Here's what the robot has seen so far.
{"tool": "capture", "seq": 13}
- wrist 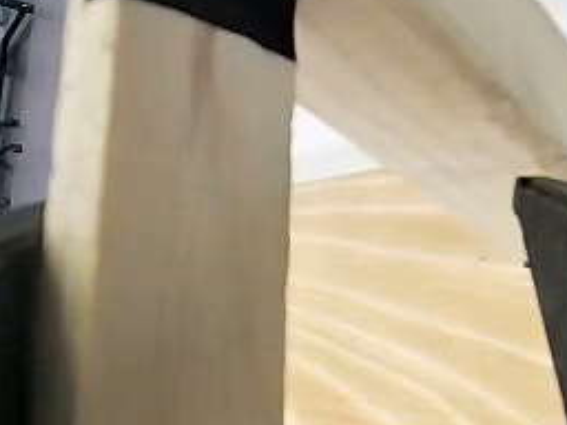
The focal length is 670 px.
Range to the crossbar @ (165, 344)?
~7.0 centimeters
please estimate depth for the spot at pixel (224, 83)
~7.5 centimeters
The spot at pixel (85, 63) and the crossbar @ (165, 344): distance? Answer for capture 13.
~3.0 centimeters
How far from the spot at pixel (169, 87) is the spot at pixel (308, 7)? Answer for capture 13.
~2.6 centimeters
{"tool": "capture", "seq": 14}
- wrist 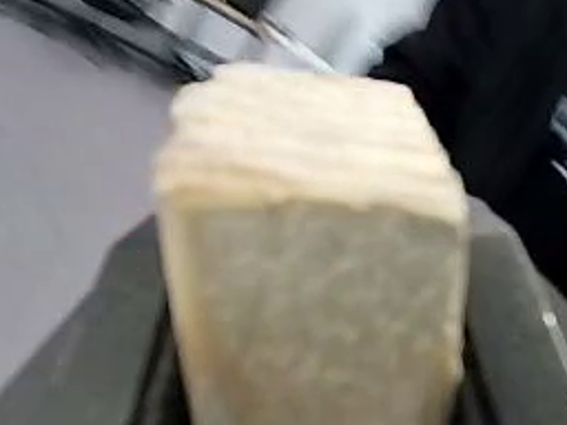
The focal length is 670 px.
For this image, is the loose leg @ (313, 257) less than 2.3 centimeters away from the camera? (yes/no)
No
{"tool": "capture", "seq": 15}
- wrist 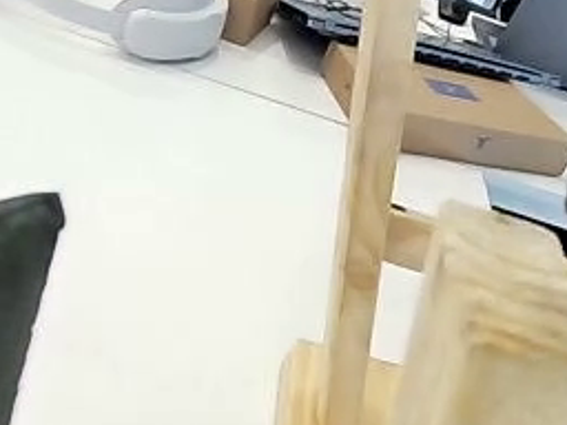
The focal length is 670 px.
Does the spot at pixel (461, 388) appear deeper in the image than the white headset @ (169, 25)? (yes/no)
No
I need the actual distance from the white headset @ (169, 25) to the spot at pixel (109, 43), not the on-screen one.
~6.9 centimeters
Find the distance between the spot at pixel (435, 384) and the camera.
~11.5 centimeters
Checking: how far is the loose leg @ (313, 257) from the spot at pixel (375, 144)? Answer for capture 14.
~1.4 centimeters
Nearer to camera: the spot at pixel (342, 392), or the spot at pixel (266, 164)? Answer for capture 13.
The spot at pixel (266, 164)
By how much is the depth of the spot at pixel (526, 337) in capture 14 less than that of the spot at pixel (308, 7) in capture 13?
2.6 centimeters
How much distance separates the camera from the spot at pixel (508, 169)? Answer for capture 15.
~71.1 centimeters
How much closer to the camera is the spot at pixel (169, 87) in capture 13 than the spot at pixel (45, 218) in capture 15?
2.6 centimeters
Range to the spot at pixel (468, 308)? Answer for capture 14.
~6.3 centimeters
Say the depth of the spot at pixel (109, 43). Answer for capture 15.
~64.4 centimeters
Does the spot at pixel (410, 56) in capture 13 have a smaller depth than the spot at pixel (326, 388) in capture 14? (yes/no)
No
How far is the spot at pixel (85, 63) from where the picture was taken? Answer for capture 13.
~6.8 centimeters
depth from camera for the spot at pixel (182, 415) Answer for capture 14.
~6.3 centimeters
